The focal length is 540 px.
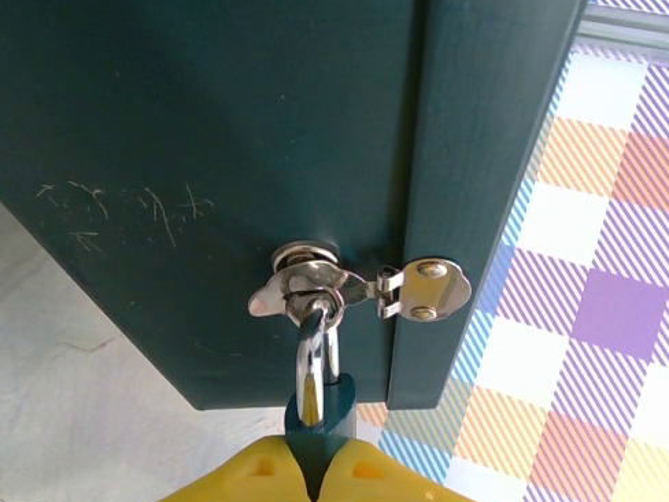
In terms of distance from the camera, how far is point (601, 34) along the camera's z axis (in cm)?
68.8

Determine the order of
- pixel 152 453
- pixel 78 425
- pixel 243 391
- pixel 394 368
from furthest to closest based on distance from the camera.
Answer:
pixel 152 453, pixel 78 425, pixel 243 391, pixel 394 368

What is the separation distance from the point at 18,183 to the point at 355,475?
0.064 meters

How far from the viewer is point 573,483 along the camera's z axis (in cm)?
61.7

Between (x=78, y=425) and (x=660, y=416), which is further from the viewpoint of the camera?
(x=660, y=416)

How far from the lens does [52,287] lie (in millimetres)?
158

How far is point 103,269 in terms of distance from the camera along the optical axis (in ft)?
0.298

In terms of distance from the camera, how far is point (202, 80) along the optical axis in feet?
0.198

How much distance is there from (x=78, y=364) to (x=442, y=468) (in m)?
0.559

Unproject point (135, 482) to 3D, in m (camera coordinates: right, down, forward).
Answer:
(-0.093, 0.108, 0.243)

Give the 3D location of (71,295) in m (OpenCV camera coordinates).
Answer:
(-0.084, 0.014, 0.167)

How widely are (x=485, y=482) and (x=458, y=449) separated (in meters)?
0.048

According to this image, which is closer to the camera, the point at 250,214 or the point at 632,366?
the point at 250,214

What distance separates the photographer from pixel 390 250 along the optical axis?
3.26 inches

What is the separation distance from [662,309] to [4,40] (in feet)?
2.360

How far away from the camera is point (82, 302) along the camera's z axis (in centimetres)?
17.3

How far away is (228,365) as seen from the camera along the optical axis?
0.410 feet
